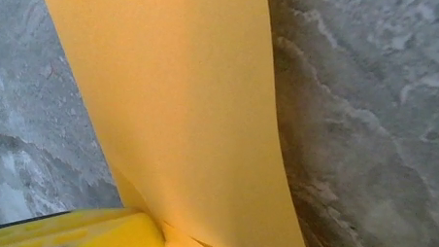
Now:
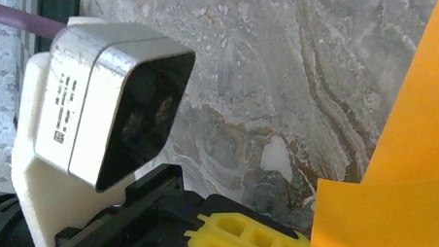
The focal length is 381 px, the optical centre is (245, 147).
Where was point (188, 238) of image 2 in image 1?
moved
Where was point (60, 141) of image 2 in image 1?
out of view
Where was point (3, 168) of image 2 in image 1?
out of view
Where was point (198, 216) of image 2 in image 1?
moved
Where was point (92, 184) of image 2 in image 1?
out of view
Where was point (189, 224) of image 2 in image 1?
moved
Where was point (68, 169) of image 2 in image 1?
out of view
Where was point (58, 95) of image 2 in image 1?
out of view
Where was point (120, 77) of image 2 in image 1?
out of view
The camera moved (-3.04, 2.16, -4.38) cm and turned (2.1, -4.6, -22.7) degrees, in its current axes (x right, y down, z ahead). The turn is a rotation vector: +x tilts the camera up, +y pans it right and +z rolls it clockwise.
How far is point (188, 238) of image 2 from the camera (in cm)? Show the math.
In image 1: it moved, so can't triangulate
Estimated depth ≈ 12.5 cm
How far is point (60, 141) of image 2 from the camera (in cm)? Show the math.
In image 1: out of view, so can't triangulate
Estimated depth ≈ 10.1 cm
